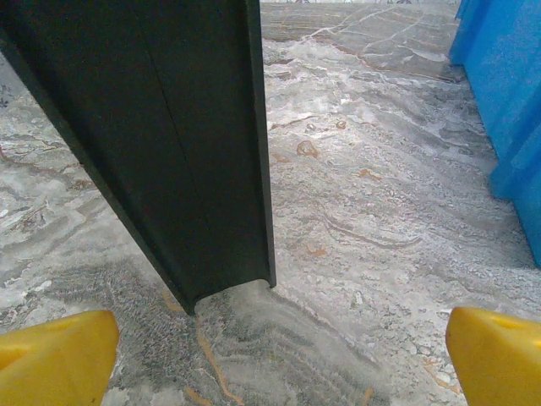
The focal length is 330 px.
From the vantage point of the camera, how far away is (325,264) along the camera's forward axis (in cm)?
16.7

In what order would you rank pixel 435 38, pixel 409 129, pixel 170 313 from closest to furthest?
pixel 170 313 → pixel 409 129 → pixel 435 38

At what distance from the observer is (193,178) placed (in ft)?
0.305

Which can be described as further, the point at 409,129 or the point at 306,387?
the point at 409,129

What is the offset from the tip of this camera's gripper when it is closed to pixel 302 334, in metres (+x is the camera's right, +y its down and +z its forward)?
(0.011, 0.023, 0.054)

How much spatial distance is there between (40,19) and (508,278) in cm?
19.6

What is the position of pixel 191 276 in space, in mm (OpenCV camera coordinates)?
(-34, 30, 136)

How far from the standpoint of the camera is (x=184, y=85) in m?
0.071

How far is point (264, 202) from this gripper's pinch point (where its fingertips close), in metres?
0.040

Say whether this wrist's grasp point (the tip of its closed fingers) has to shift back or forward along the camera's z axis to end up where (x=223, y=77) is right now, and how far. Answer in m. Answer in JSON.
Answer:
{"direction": "back", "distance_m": 0.019}

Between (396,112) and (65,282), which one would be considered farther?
(396,112)

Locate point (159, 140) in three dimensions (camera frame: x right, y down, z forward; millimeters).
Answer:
(-27, -15, 79)

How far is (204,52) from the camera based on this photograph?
0.223 ft

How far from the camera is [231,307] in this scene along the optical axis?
6.12 inches

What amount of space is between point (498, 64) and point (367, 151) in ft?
0.313

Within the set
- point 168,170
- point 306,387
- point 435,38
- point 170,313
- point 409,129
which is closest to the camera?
point 168,170

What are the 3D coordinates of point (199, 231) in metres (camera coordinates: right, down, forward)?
(-0.026, 0.010, 0.114)

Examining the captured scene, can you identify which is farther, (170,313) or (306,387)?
(170,313)

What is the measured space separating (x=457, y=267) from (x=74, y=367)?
0.533 feet

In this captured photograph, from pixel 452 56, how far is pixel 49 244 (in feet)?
1.021

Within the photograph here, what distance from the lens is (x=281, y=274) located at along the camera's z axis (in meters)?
0.165

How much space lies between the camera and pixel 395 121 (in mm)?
230

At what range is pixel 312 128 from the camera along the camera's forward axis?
22.9 cm

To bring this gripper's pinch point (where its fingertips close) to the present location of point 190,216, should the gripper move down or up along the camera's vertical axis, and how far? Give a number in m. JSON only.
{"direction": "up", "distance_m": 0.031}

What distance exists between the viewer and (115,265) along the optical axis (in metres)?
0.171

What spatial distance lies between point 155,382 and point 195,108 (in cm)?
11.8
